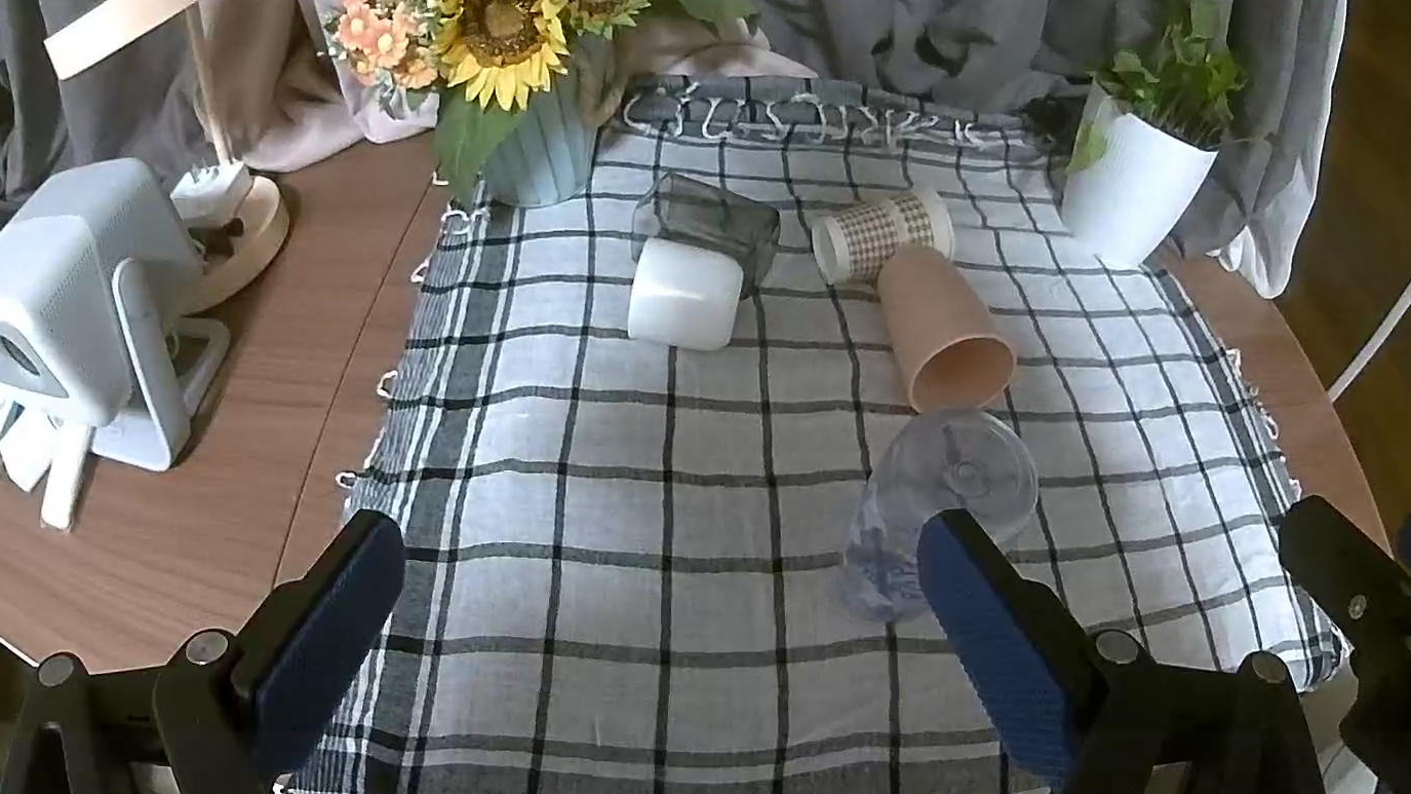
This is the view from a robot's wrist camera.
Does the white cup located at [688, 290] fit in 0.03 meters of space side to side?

No

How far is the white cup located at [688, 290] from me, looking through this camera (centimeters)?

38.2 centimeters.

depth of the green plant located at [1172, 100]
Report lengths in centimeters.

35.9 centimeters from the camera.

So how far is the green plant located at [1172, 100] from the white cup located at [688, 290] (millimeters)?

roughly 431 millimeters

